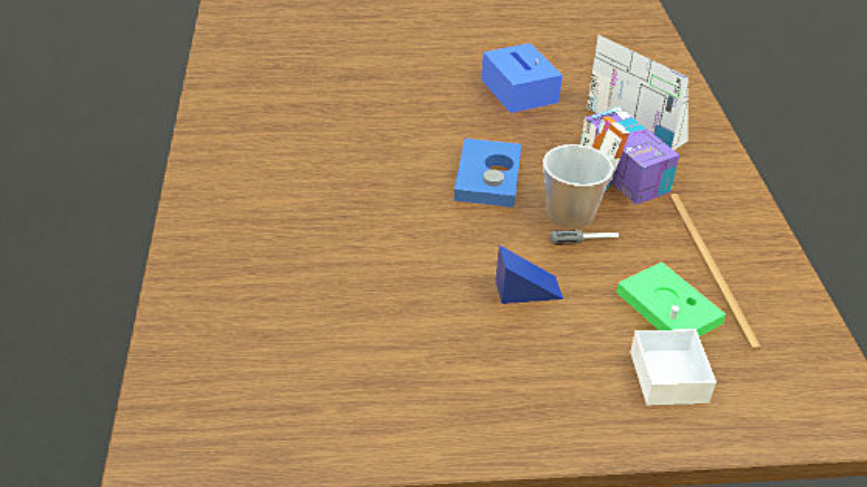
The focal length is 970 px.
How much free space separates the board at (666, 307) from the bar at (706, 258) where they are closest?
Approx. 1.6cm.
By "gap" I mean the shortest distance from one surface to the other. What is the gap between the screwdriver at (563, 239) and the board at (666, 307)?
Approx. 7.0cm.
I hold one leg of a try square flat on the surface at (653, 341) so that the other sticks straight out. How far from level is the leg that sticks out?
Approx. 0°.
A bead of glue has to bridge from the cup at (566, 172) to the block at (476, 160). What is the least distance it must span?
Approx. 4.0cm.
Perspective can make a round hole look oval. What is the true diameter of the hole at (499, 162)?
Approx. 4.1cm.
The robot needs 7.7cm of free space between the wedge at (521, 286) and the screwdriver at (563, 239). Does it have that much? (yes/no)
No.
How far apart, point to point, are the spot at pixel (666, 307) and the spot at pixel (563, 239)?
Approx. 16.4cm.
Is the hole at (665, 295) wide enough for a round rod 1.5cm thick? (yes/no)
Yes.
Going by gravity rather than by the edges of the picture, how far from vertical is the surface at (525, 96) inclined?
Approx. 0°.
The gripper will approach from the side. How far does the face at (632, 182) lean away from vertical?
Approx. 1°.
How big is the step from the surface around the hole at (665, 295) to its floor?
Approx. 0.4cm.
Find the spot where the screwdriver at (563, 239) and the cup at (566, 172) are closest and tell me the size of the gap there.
Approx. 1.6cm.
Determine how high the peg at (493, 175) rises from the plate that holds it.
Approx. 0.8cm.
